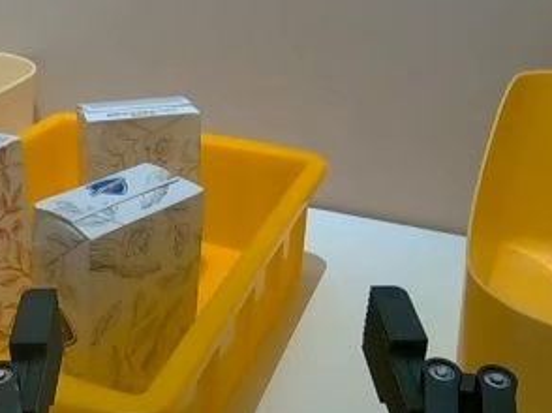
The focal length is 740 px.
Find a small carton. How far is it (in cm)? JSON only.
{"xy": [115, 239], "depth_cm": 26.8}
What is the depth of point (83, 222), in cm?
26.8
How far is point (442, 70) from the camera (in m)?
0.462
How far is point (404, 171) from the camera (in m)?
0.495
